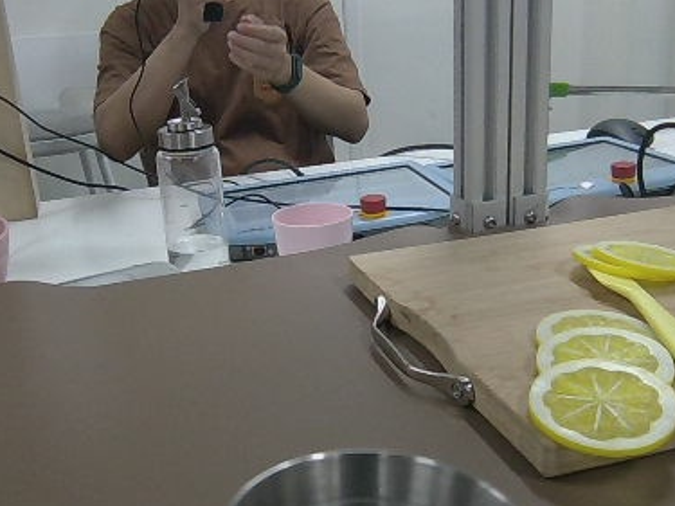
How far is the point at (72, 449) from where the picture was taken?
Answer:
37.0 centimetres
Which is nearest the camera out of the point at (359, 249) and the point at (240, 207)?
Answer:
the point at (359, 249)
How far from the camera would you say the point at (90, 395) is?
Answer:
41.6 centimetres
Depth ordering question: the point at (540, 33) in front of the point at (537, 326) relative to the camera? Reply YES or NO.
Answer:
NO
